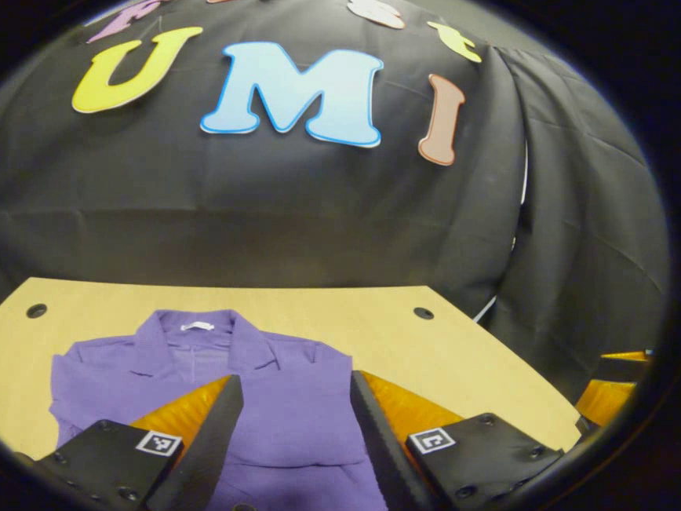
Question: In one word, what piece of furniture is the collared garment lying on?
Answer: Table

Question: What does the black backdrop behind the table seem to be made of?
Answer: Black fabric

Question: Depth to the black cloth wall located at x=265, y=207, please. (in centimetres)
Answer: 48.4 centimetres

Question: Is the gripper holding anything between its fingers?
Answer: No, its fingers are open with nothing gripped between them.

